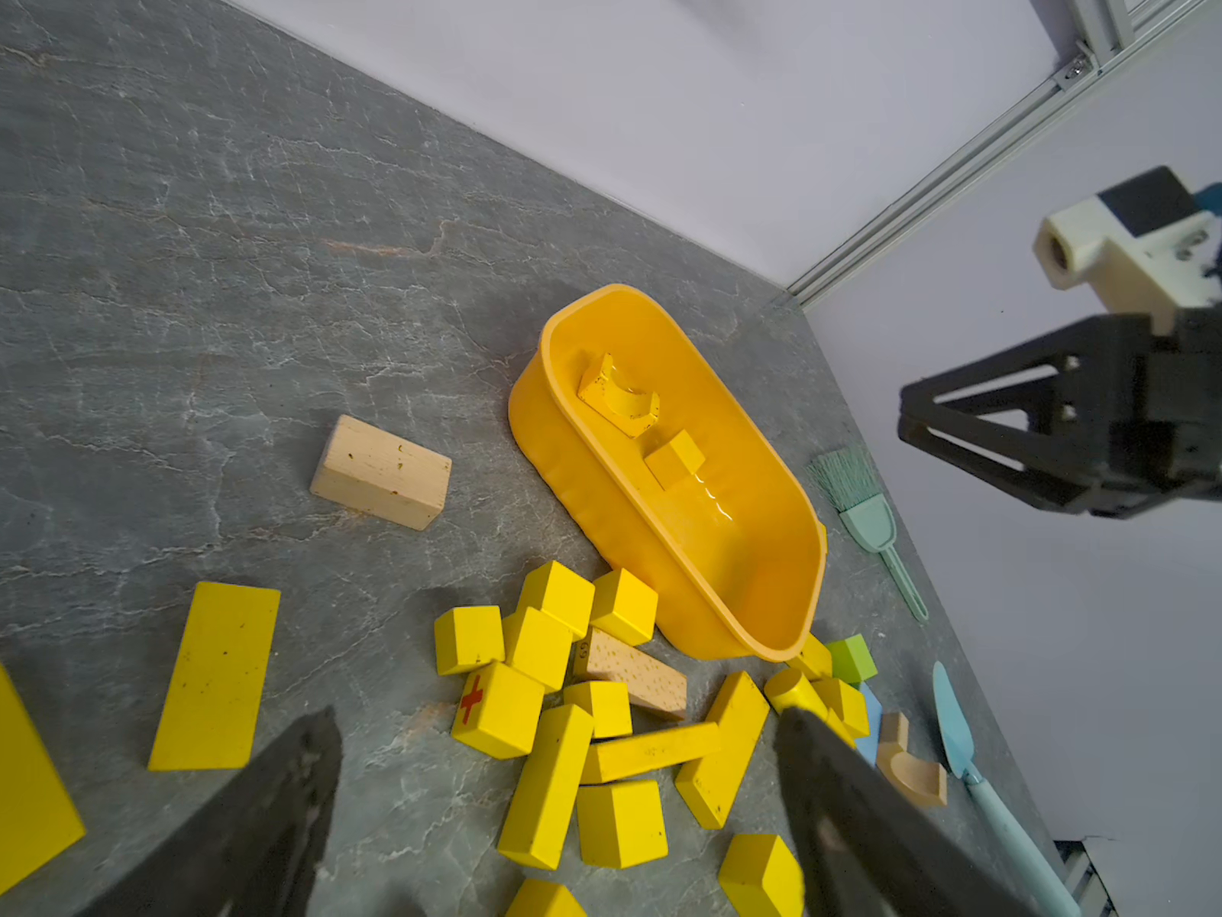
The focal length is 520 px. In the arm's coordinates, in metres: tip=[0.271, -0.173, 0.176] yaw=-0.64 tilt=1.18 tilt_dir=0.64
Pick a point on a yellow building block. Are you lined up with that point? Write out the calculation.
Yellow building block: pixel (214, 695)
Going straight down, the gripper lands at: (315, 796)
Gap right in the image: about -0.047 m
Gap up in the image: about 0.028 m
Image right, in the arm's axes = (cos(yaw), sin(yaw)) = (cos(-0.64), sin(-0.64)) = (0.802, -0.597)
Image up, in the arm's axes = (-sin(yaw), cos(yaw)) = (0.597, 0.802)
Move = gap right * image right + gap up * image up = -0.047 * (0.802, -0.597) + 0.028 * (0.597, 0.802) = (-0.021, 0.051) m
New position = tip + move = (0.271, -0.173) + (-0.021, 0.051) = (0.250, -0.122) m
Length of the move = sqrt((-0.021)^2 + 0.051^2) = 0.055 m
Lined up (within 0.02 m)? 0.055 >= 0.02, so no
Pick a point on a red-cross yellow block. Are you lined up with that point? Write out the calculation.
Red-cross yellow block: pixel (499, 708)
Going straight down, the gripper lands at: (315, 796)
Gap right in the image: about 0.064 m
Gap up in the image: about 0.031 m
Image right, in the arm's axes = (cos(yaw), sin(yaw)) = (cos(-0.64), sin(-0.64)) = (0.802, -0.597)
Image up, in the arm's axes = (-sin(yaw), cos(yaw)) = (0.597, 0.802)
Move = gap right * image right + gap up * image up = 0.064 * (0.802, -0.597) + 0.031 * (0.597, 0.802) = (0.070, -0.013) m
New position = tip + move = (0.271, -0.173) + (0.070, -0.013) = (0.341, -0.186) m
Length of the move = sqrt(0.070^2 + (-0.013)^2) = 0.071 m
Lined up (within 0.02 m)? 0.071 >= 0.02, so no
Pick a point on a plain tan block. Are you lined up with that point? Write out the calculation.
Plain tan block: pixel (382, 475)
Going straight down, the gripper lands at: (315, 796)
Gap right in the image: about -0.007 m (measured in the arm's xy plane; from this camera angle, the point appears right of the landing spot)
Gap up in the image: about 0.120 m
Image right, in the arm's axes = (cos(yaw), sin(yaw)) = (cos(-0.64), sin(-0.64)) = (0.802, -0.597)
Image up, in the arm's axes = (-sin(yaw), cos(yaw)) = (0.597, 0.802)
Move = gap right * image right + gap up * image up = -0.007 * (0.802, -0.597) + 0.120 * (0.597, 0.802) = (0.066, 0.100) m
New position = tip + move = (0.271, -0.173) + (0.066, 0.100) = (0.337, -0.073) m
Length of the move = sqrt(0.066^2 + 0.100^2) = 0.120 m
Lined up (within 0.02 m)? 0.120 >= 0.02, so no
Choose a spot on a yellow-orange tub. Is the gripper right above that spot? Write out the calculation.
Yellow-orange tub: pixel (723, 539)
Going straight down, the gripper lands at: (315, 796)
Gap right in the image: about 0.273 m
Gap up in the image: about 0.173 m
Image right, in the arm's axes = (cos(yaw), sin(yaw)) = (cos(-0.64), sin(-0.64)) = (0.802, -0.597)
Image up, in the arm's axes = (-sin(yaw), cos(yaw)) = (0.597, 0.802)
Move = gap right * image right + gap up * image up = 0.273 * (0.802, -0.597) + 0.173 * (0.597, 0.802) = (0.322, -0.024) m
New position = tip + move = (0.271, -0.173) + (0.322, -0.024) = (0.593, -0.197) m
Length of the move = sqrt(0.322^2 + (-0.024)^2) = 0.323 m
Lined up (within 0.02 m)? 0.323 >= 0.02, so no
